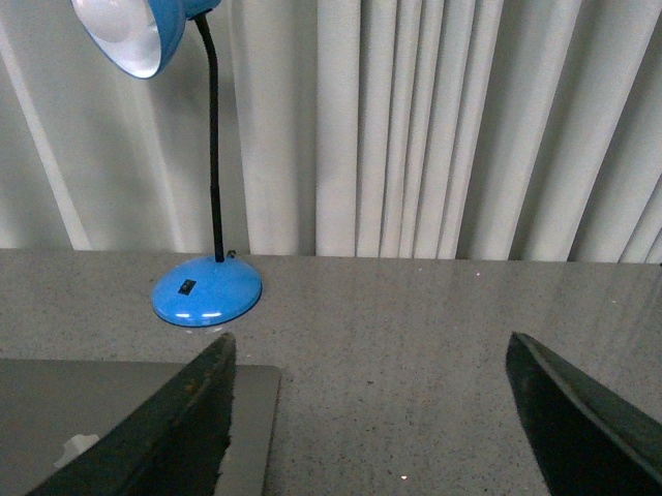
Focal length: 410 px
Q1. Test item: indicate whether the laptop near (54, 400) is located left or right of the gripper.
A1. left

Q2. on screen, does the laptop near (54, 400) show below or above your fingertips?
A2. below

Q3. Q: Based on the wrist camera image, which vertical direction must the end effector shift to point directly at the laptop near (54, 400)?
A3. down

